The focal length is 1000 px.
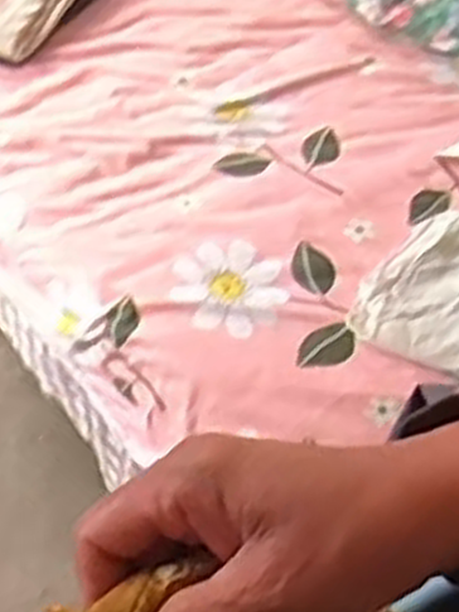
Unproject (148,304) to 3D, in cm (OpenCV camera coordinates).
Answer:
(-8.7, -0.1, 106.5)

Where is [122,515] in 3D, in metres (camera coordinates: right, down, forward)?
(-0.035, 0.068, 0.321)

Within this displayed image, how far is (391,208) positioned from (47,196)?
40.2 cm

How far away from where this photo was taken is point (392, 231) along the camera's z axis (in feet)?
3.818

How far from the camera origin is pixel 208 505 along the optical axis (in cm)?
31.4

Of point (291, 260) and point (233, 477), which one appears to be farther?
point (291, 260)

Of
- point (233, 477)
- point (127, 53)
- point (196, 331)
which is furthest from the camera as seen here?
point (127, 53)

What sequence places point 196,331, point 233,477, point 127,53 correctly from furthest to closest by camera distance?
1. point 127,53
2. point 196,331
3. point 233,477

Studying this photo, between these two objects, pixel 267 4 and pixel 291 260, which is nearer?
pixel 291 260

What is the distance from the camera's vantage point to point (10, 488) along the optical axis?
1.531 meters

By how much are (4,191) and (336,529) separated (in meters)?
0.930

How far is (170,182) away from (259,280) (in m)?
0.187

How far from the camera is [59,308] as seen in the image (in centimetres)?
114.5

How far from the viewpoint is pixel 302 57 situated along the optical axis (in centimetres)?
129.7

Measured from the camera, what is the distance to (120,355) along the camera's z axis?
1.059 m

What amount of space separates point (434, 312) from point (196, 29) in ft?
1.716

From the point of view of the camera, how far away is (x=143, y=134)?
4.036 ft

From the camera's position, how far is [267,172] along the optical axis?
1.199m

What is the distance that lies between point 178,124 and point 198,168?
2.88 inches

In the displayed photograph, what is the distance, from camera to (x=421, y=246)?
3.767ft

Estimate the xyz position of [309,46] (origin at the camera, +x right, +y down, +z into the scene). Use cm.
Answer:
(10.3, -33.8, 130.5)

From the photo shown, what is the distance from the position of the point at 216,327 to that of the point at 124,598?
0.734 m
